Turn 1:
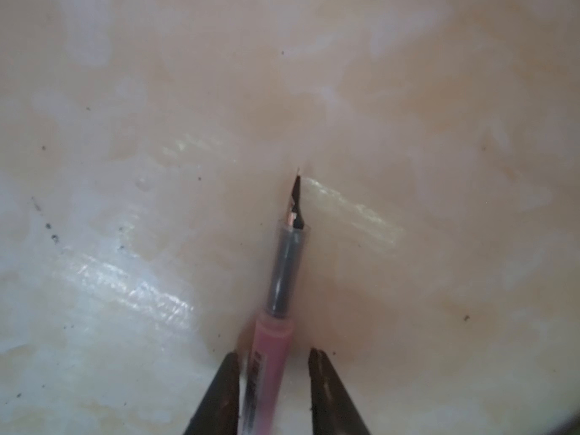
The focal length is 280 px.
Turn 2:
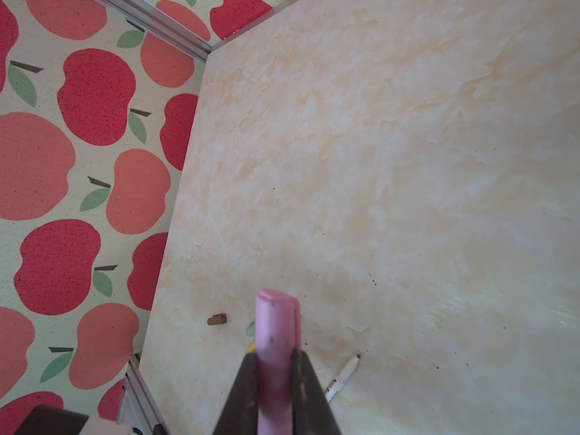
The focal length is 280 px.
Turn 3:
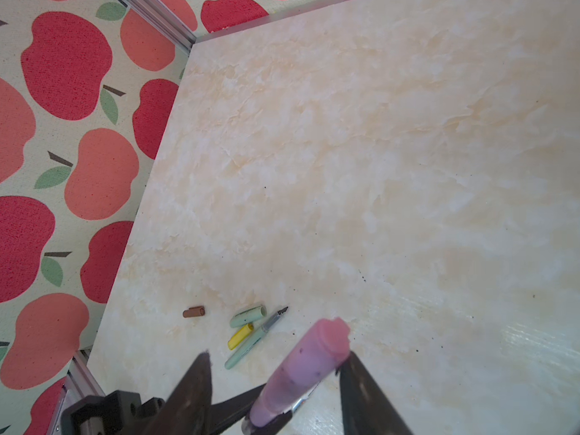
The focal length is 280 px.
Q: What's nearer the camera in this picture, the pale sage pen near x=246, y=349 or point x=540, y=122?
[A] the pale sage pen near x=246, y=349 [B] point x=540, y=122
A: B
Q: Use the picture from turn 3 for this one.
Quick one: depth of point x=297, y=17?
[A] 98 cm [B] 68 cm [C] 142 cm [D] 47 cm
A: D
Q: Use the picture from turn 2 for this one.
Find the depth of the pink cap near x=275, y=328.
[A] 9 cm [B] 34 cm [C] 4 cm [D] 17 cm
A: A
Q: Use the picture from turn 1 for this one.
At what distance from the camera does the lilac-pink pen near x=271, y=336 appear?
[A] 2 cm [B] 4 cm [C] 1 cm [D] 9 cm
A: D
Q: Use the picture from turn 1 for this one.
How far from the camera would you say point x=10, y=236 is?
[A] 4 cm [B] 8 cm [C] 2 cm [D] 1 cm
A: B
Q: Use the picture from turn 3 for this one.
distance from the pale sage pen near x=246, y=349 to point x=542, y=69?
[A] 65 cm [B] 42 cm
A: B
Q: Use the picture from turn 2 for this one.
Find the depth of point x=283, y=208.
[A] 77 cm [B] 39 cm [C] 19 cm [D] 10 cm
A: B
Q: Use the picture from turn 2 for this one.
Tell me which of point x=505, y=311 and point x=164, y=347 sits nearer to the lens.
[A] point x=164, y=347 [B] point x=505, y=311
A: B
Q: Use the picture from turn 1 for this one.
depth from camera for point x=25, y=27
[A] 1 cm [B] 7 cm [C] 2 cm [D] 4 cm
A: B
